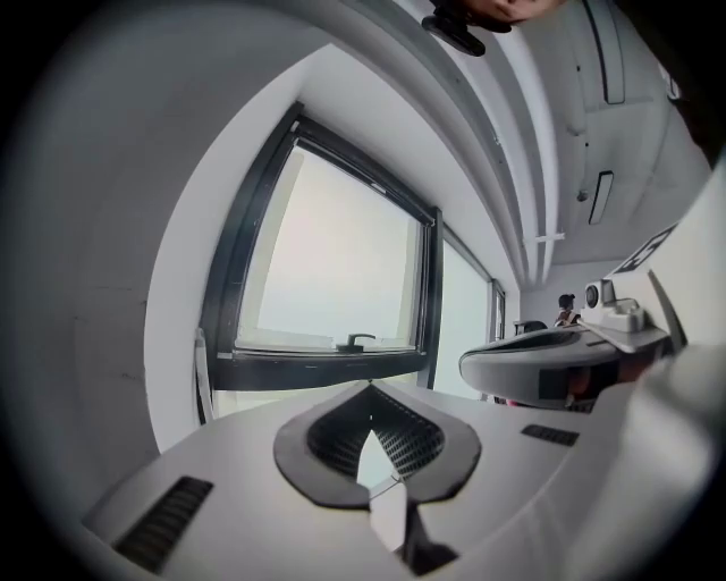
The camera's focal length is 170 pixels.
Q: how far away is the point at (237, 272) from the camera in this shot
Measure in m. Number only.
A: 0.353
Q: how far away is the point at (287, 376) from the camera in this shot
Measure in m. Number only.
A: 0.429
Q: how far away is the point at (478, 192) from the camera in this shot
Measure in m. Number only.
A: 0.801
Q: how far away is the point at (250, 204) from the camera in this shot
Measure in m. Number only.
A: 0.366
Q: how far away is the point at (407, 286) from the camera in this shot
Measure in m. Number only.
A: 0.893
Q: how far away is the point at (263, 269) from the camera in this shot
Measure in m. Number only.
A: 0.472
